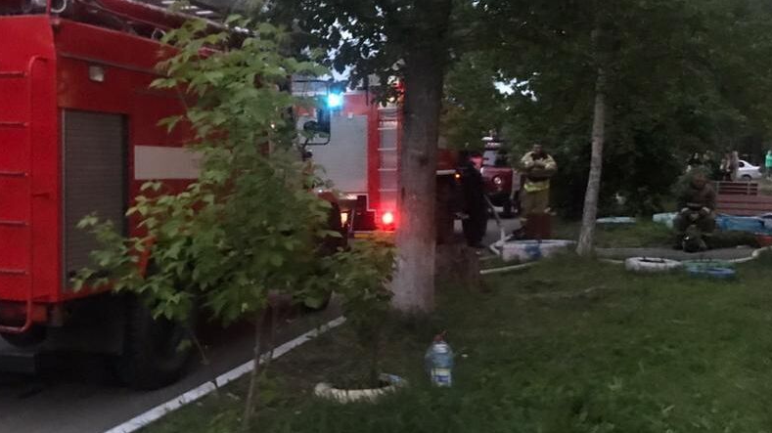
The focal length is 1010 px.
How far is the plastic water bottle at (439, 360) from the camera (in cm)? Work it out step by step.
Opposite edges: (439, 334), (439, 387)
Physical size ~ 34.0 cm
Size in the image = 387 - 334 = 53 px
Depth = focal length * physical size / size in the image = 1010 * 34.0 / 53 = 647.9 cm
